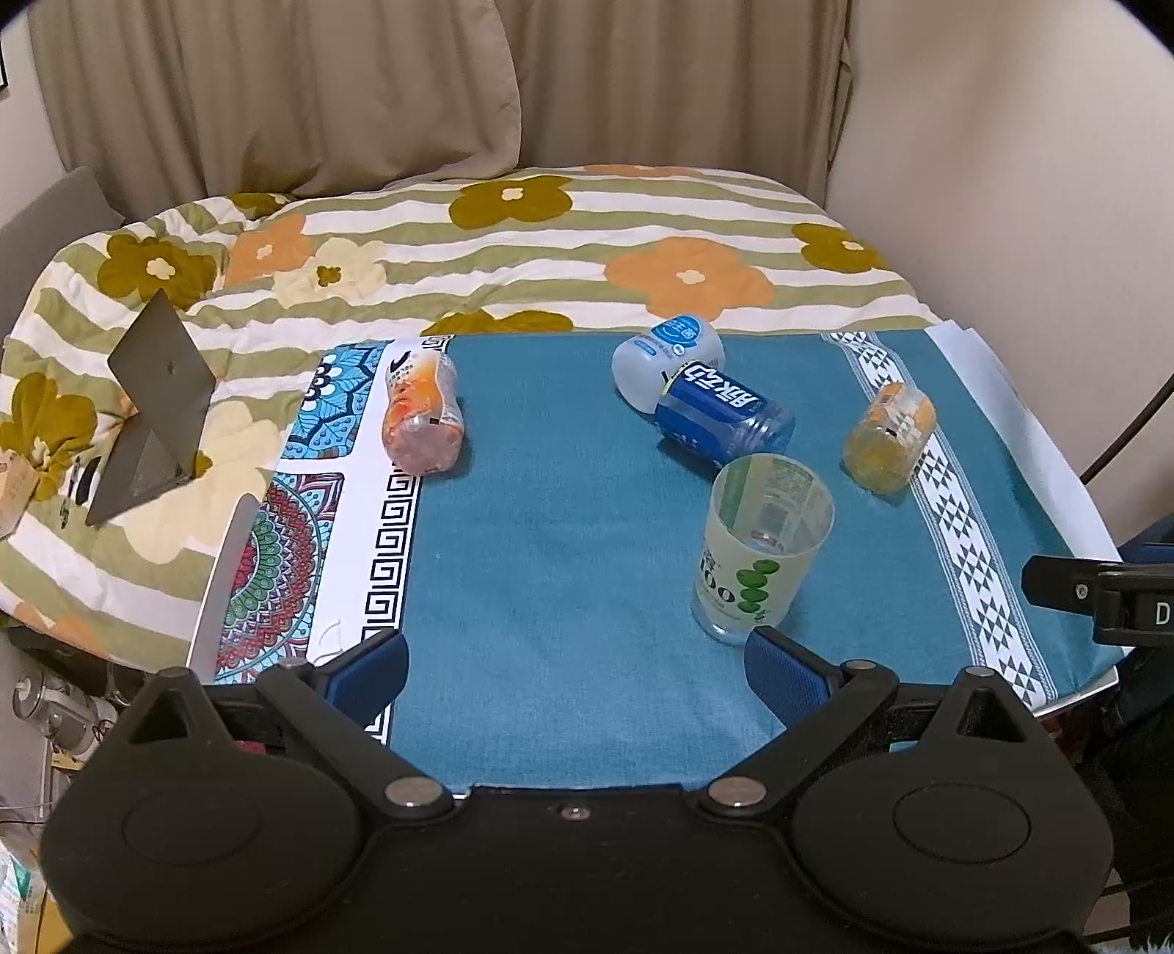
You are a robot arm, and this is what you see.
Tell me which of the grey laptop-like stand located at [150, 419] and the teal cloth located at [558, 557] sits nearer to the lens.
It's the teal cloth.

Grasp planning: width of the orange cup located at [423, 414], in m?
That'd be about 0.054 m.

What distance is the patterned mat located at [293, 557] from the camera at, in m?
The depth is 0.356 m.

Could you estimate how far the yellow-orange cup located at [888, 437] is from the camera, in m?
0.348 m from the camera.

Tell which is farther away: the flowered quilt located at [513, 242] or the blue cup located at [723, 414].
The flowered quilt is farther.

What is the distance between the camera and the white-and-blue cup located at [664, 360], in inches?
Estimated at 15.3 in.

